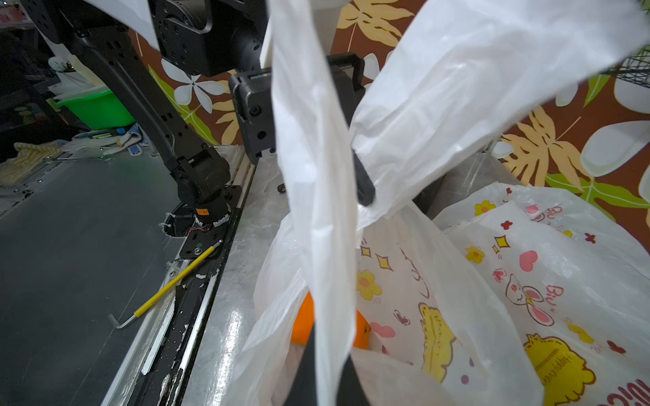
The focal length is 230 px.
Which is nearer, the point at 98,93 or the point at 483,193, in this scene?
the point at 483,193

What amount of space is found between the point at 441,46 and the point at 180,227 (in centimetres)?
52.9

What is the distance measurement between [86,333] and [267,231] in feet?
0.99

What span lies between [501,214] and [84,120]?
116.0cm

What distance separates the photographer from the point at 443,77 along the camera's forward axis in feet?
0.26

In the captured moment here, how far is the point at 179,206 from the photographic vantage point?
20.32 inches

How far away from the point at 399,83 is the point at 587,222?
0.56m

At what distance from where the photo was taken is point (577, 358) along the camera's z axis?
29.6 centimetres

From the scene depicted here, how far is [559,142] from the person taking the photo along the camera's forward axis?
53.4 cm

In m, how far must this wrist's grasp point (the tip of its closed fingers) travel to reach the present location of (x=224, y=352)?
0.31

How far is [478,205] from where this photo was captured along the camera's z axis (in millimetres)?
467

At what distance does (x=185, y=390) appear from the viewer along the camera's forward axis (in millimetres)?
296

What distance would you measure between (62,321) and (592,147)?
39.59 inches

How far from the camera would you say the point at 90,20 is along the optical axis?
297mm

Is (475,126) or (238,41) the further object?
(238,41)

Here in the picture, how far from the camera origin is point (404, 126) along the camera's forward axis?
0.10 meters

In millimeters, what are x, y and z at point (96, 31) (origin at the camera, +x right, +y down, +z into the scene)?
(-302, -211, 302)

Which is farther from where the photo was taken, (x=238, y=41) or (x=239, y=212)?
(x=239, y=212)

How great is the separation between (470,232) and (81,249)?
0.75m

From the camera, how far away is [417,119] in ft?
0.29

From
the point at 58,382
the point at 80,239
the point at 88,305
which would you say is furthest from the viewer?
the point at 80,239

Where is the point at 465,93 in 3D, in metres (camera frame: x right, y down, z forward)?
(0.046, -0.033, 0.074)

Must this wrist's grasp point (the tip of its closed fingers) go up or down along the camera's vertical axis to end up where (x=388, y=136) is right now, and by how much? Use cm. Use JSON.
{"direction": "up", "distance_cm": 7.9}

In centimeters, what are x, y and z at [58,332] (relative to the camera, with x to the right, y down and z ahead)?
(-39.7, 18.2, 34.0)

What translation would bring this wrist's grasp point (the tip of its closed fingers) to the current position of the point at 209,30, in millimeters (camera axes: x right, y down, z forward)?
(-101, -191, 104)

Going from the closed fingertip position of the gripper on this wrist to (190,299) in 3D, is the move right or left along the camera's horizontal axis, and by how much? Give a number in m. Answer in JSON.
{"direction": "left", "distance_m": 0.221}

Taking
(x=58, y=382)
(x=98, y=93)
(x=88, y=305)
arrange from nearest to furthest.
(x=58, y=382)
(x=88, y=305)
(x=98, y=93)
